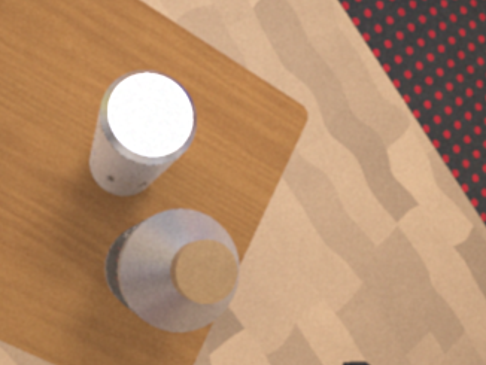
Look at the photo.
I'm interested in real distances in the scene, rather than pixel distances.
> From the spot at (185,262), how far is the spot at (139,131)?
Approximately 8 centimetres.
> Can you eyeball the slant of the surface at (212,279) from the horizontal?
Approximately 0 degrees.
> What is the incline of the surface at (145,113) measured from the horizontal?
Approximately 0 degrees.
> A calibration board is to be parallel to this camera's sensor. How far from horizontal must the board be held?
Approximately 23 degrees.
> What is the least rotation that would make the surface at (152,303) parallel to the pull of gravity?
Approximately 34 degrees.
